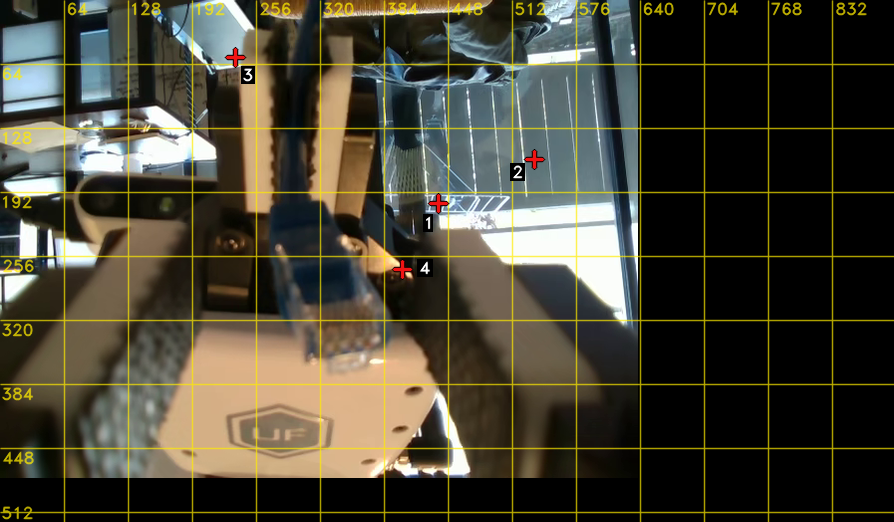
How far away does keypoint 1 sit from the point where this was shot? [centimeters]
262

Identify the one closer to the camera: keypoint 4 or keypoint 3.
keypoint 4

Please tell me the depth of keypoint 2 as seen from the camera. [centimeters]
257

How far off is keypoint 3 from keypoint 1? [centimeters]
111

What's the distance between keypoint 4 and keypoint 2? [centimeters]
263

